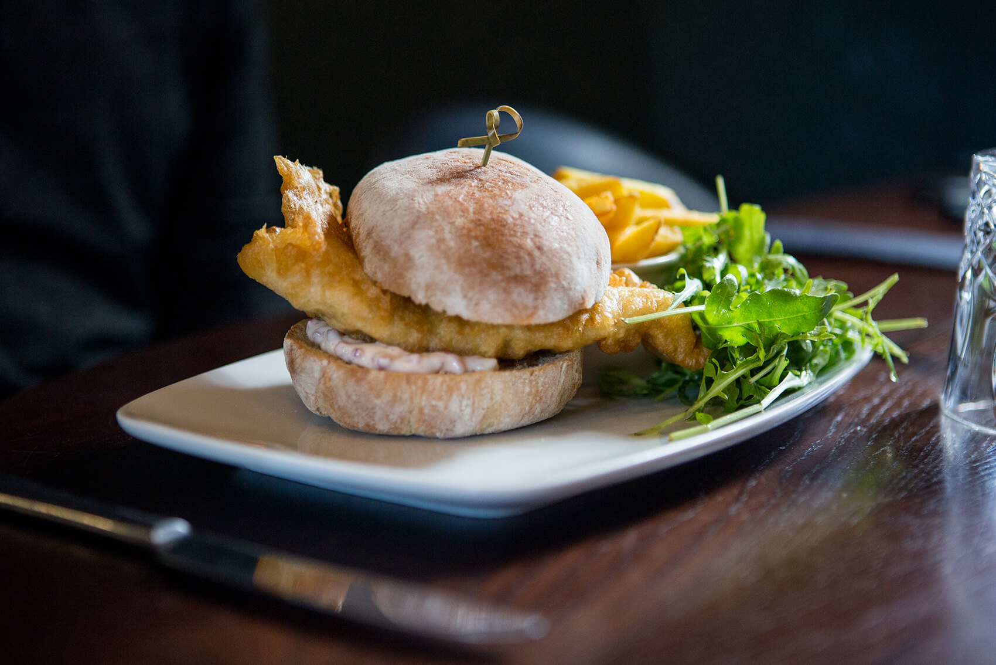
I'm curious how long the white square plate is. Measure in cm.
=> 26.9 cm
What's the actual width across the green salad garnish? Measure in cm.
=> 9.6 cm
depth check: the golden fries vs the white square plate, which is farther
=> The golden fries
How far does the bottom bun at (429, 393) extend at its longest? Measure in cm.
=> 10.6 cm
